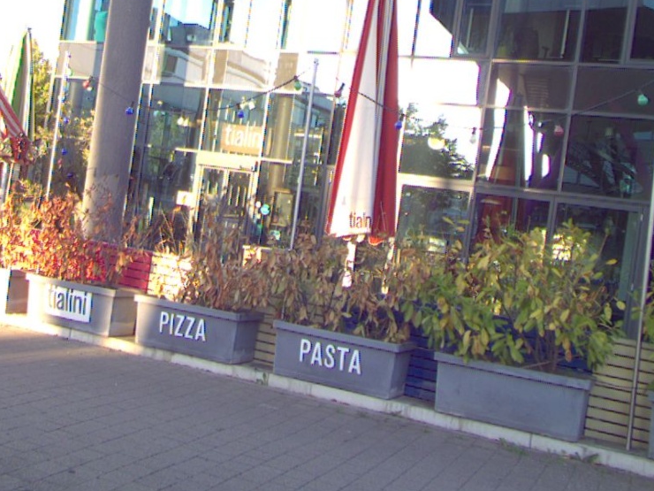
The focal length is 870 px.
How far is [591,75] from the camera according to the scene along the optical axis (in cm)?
1465

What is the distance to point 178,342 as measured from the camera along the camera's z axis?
23.9 ft

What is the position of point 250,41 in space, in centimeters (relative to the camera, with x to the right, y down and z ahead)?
(-152, -384, 1691)

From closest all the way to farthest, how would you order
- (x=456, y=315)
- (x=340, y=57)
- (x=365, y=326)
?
(x=456, y=315), (x=365, y=326), (x=340, y=57)

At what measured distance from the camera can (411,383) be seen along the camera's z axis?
7101mm

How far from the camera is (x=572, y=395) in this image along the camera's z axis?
6.22m

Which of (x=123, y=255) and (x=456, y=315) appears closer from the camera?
(x=456, y=315)

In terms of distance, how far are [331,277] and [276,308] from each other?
878mm

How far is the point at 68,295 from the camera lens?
771cm

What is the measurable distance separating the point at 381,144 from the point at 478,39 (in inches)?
207

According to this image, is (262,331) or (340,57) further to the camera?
(340,57)

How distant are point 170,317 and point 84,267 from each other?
1.26m

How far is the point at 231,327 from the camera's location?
7106 millimetres

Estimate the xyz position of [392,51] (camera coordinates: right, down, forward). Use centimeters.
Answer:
(78, -228, 1084)

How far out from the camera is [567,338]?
6295 mm

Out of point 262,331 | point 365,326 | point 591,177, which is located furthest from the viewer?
point 591,177

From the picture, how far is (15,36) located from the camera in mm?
14578

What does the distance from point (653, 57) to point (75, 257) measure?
10.0 meters

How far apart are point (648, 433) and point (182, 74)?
12887mm

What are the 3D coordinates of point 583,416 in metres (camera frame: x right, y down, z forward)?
(1.67, 1.08, 6.19)

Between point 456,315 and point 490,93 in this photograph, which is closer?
point 456,315

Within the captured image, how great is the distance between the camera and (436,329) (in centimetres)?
648

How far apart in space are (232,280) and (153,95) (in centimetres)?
1153
